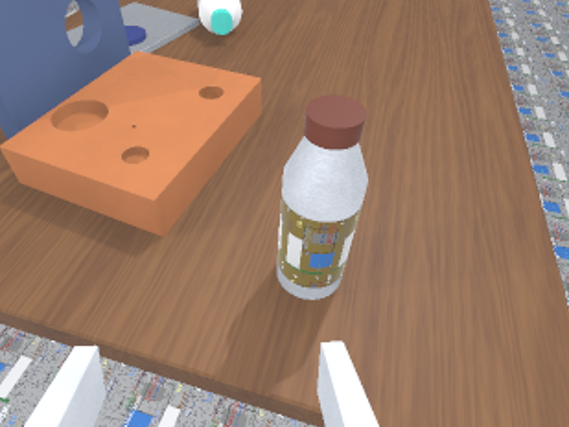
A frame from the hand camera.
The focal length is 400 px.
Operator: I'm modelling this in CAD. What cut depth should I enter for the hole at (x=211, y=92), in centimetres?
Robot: 1 cm
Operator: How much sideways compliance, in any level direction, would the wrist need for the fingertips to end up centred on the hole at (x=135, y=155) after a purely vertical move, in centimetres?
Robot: 23 cm
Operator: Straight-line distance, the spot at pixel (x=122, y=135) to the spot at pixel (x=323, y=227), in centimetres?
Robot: 21 cm
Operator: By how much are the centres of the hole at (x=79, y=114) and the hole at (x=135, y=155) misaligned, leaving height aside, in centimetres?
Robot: 9 cm
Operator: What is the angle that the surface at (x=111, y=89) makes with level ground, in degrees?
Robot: 0°
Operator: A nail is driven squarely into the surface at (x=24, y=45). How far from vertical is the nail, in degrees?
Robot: 90°
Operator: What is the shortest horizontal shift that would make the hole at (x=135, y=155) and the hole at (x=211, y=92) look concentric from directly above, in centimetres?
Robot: 11 cm
